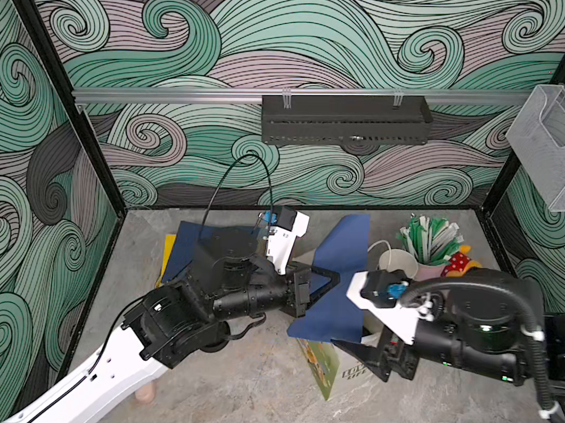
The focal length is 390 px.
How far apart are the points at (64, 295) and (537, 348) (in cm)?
100.8
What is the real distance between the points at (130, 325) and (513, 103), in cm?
102.9
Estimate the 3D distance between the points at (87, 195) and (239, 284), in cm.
83.0
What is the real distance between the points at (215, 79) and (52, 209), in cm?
50.4
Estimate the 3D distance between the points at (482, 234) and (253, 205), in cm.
71.9
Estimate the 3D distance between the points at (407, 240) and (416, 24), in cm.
48.3
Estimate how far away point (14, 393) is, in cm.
79.8
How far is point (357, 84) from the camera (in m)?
0.968
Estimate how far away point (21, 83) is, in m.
0.822
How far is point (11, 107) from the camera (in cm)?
79.3
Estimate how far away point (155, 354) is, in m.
0.417
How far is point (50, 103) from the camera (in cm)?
92.3
